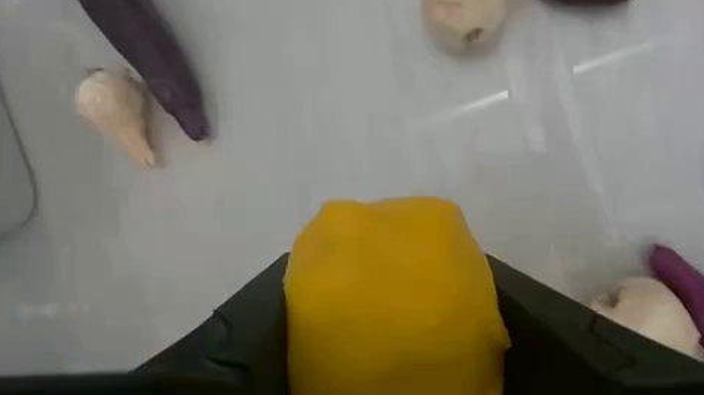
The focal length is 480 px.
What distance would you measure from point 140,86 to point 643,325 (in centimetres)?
31.2

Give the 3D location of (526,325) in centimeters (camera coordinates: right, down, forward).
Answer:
(2.9, 2.1, 7.9)

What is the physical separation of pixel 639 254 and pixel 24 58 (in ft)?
1.38

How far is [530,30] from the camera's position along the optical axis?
255mm

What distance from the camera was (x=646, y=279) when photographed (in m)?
0.23

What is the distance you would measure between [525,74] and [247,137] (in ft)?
0.55

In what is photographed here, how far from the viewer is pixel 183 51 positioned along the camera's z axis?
0.31 meters

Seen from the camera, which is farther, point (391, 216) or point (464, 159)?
point (464, 159)

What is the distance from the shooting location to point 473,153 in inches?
10.41

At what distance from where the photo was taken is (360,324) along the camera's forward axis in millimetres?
76

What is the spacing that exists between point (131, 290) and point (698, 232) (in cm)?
33.7

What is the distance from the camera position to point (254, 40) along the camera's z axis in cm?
29.8

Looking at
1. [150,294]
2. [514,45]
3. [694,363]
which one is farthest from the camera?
[150,294]

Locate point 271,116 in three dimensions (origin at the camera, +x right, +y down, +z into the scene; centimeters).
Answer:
(-5.0, -5.0, 29.6)

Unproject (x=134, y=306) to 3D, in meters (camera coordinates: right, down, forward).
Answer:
(-0.150, 0.075, 0.327)

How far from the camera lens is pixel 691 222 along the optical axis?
0.24m

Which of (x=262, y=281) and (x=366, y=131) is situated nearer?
(x=262, y=281)

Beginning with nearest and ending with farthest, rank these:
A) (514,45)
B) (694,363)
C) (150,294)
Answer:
(694,363), (514,45), (150,294)

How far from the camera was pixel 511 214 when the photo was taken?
0.852 ft

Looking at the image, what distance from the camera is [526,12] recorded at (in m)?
0.26

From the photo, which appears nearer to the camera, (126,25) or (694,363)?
(694,363)

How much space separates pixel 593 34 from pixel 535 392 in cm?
22.5

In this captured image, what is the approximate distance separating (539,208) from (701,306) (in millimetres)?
82
